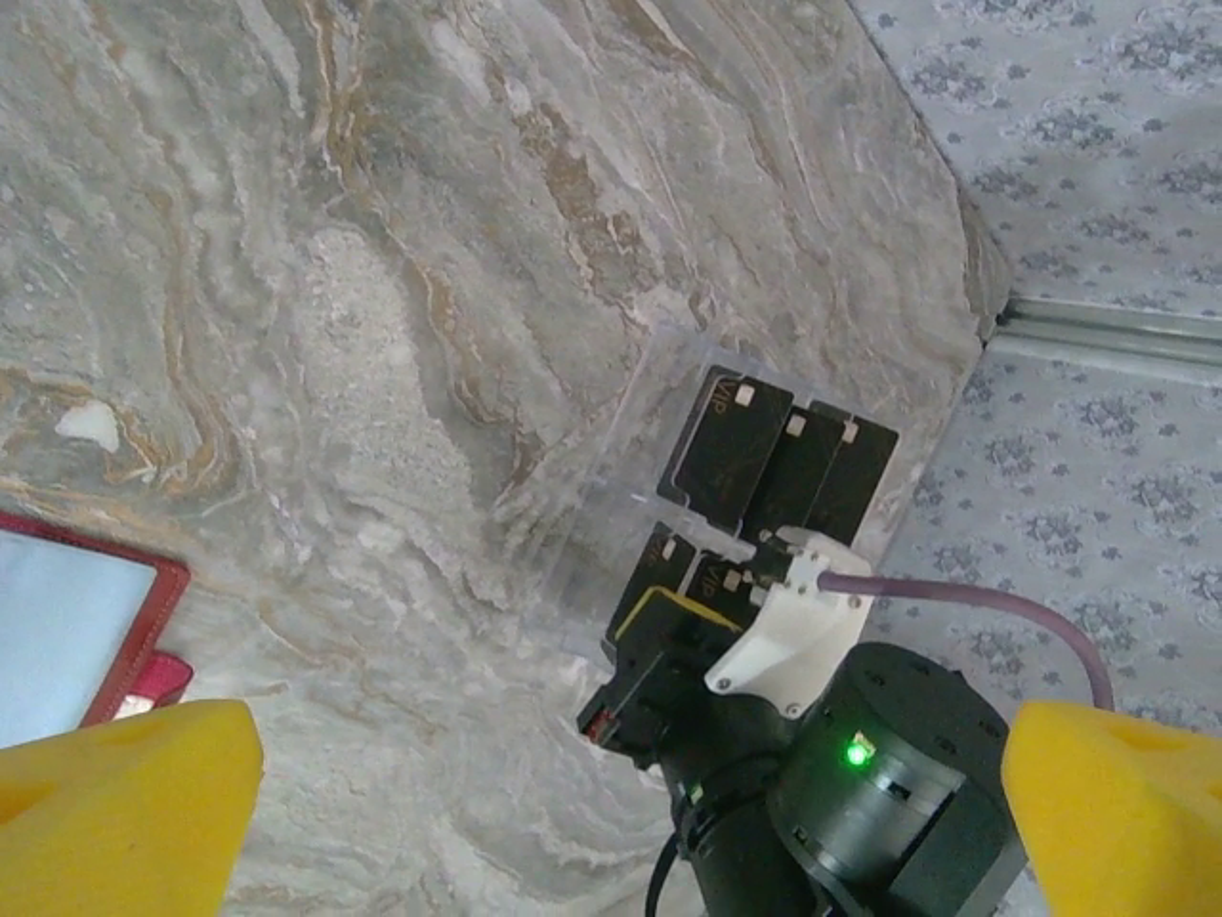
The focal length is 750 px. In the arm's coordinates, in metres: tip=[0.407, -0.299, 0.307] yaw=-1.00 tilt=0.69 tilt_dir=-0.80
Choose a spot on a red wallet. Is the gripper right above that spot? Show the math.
Red wallet: at (172, 577)
Going straight down, the gripper lands at: (189, 377)
Offset right in the picture ≈ -0.021 m
Offset up in the picture ≈ -0.085 m
Picture right, in the arm's axes = (cos(yaw), sin(yaw)) = (cos(-1.00), sin(-1.00)) = (0.540, -0.841)
Picture up, in the arm's axes = (-sin(yaw), cos(yaw)) = (0.841, 0.540)
Move = offset right × picture right + offset up × picture up = -0.021 × (0.540, -0.841) + (-0.085) × (0.841, 0.540) = (-0.083, -0.028) m
Target = tip + move = (0.407, -0.299) + (-0.083, -0.028) = (0.324, -0.327) m
Length of the move = √((-0.083)² + (-0.028)²) = 0.088 m
Lined up (within 0.02 m)? 0.088 ≥ 0.02, so no
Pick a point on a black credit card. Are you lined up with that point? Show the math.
Black credit card: at (732, 430)
Going straight down, the gripper lands at: (189, 377)
Offset right in the picture ≈ 0.259 m
Offset up in the picture ≈ -0.058 m
Picture right, in the arm's axes = (cos(yaw), sin(yaw)) = (cos(-1.00), sin(-1.00)) = (0.540, -0.841)
Picture up, in the arm's axes = (-sin(yaw), cos(yaw)) = (0.841, 0.540)
Move = offset right × picture right + offset up × picture up = 0.259 × (0.540, -0.841) + (-0.058) × (0.841, 0.540) = (0.091, -0.249) m
Target = tip + move = (0.407, -0.299) + (0.091, -0.249) = (0.498, -0.548) m
Length of the move = √(0.091² + (-0.249)²) = 0.265 m
Lined up (within 0.02 m)? 0.265 ≥ 0.02, so no
